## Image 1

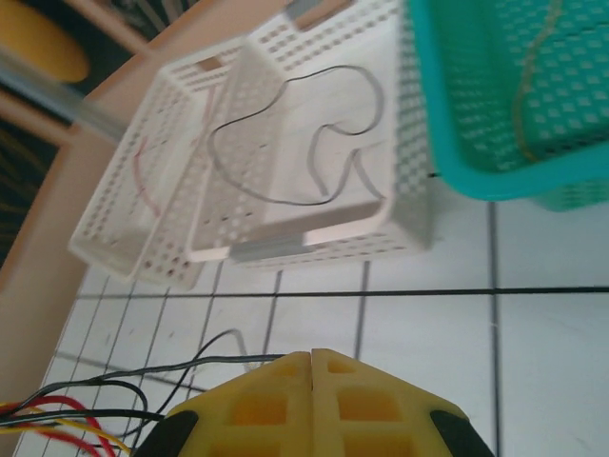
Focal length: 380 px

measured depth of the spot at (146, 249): 405mm.
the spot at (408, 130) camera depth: 269mm.
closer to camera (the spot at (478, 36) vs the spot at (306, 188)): The spot at (478, 36).
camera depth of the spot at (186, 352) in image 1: 423mm.
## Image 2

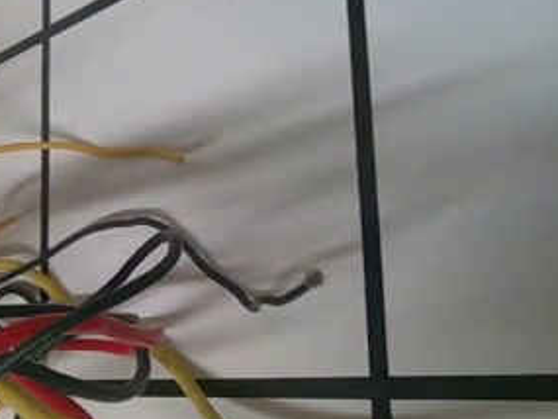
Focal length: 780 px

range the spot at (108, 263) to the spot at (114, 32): 60mm.
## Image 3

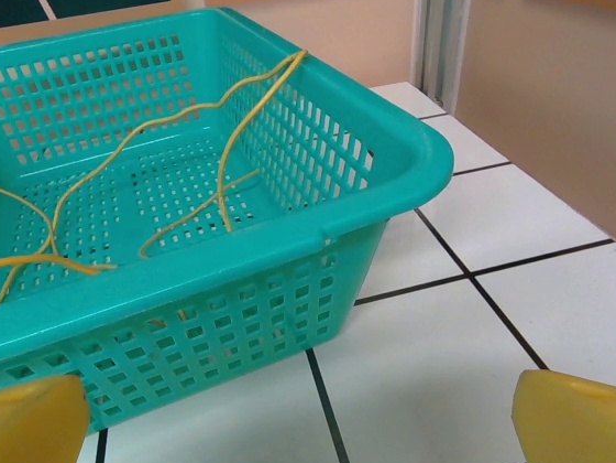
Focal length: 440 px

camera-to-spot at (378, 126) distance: 176mm.
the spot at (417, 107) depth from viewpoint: 437mm.
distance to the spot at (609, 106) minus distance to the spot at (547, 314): 93mm.
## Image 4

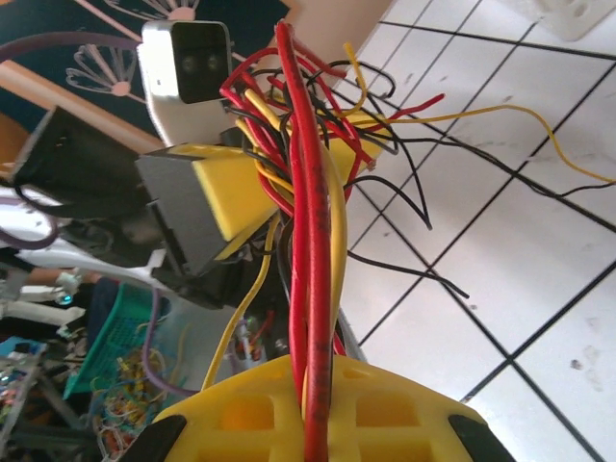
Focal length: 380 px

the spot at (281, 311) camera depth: 466mm.
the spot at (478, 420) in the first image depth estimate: 225mm.
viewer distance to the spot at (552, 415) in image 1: 204mm.
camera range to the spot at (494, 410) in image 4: 239mm.
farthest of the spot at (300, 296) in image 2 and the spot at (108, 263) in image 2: The spot at (108, 263) in image 2.
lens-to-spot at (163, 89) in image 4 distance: 214mm.
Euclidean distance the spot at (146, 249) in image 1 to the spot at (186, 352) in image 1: 125mm.
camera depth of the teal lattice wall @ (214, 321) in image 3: 153mm.
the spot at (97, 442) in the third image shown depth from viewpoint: 184mm.
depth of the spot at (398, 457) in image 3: 172mm.
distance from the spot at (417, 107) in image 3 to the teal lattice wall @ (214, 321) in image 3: 354mm.
